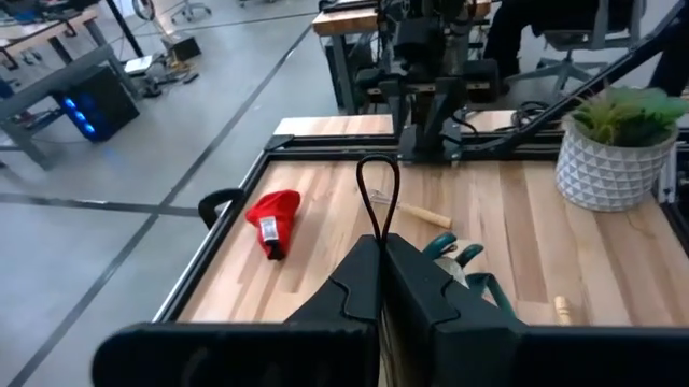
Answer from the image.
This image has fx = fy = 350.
Prompt: Let me know the depth of the spot at pixel (605, 123).
Response: 505 mm

Prompt: Let me know the depth of the spot at pixel (309, 85).
Response: 3324 mm

Prompt: Let me know the depth of the spot at pixel (123, 189).
Response: 2571 mm

Prompt: Let me know the depth of the spot at pixel (550, 178).
Response: 646 mm

Prompt: Let me know the depth of the spot at pixel (587, 180).
Response: 546 mm

Prompt: Let me know the depth of the spot at pixel (401, 157).
Response: 728 mm

